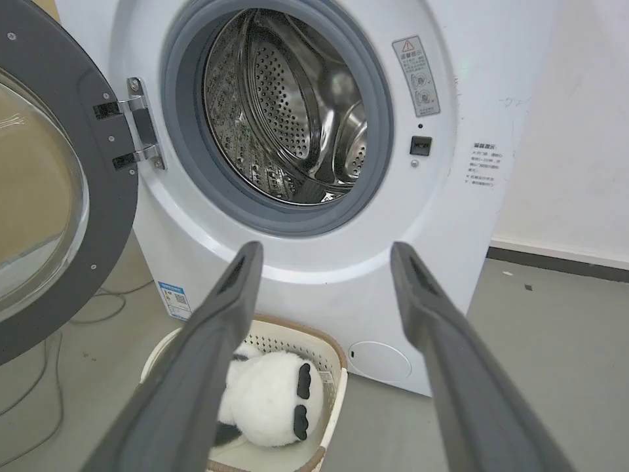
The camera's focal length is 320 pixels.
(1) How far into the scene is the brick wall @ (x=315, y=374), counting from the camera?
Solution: I don't see the brick wall anywhere in the frame.
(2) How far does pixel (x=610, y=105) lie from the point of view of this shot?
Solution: I'd estimate 0.642 metres.
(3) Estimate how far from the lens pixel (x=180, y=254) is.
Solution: Its depth is about 0.611 metres.
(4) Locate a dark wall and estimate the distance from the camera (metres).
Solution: The camera can't see the dark wall from here.
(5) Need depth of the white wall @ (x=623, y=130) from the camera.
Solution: It's about 0.655 metres away.
